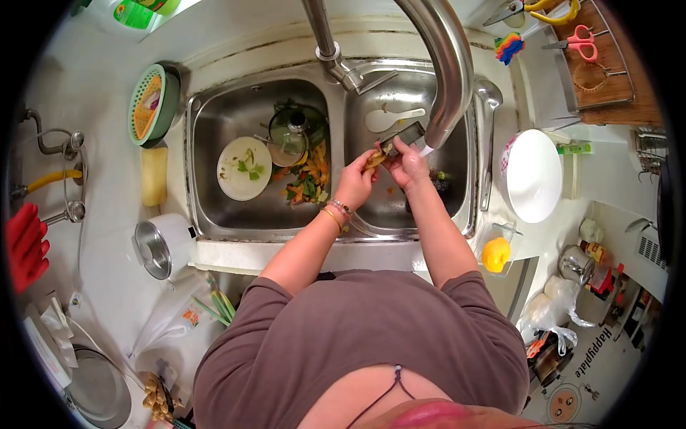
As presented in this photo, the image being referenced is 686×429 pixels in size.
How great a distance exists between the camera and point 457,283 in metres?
0.32

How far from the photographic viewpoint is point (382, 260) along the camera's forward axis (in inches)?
19.22

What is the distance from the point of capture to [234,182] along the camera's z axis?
61.7 centimetres

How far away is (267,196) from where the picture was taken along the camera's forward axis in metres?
0.67

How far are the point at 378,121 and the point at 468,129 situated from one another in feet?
0.84

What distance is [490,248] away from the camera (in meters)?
0.42

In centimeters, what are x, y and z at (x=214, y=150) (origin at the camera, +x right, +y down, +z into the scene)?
(-40.8, -19.5, 62.0)

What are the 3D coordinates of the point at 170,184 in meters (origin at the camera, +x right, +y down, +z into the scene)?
(-0.501, -0.077, 0.514)

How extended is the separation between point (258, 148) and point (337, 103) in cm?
27.6

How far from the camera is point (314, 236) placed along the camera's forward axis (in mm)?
374

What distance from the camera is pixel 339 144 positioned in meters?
0.48

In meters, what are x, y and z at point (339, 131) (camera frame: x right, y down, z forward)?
(0.003, -0.179, 0.475)

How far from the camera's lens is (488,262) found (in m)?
0.42

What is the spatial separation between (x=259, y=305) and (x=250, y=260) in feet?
1.01

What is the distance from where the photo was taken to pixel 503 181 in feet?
1.16

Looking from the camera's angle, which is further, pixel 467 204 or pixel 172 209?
pixel 172 209

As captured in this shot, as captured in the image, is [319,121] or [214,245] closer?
[214,245]

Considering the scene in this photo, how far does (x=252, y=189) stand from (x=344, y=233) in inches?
11.96

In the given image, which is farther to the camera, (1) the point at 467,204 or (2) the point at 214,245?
(2) the point at 214,245

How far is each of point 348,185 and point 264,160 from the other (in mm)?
312

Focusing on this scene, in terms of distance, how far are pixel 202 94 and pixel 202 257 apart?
0.47 meters
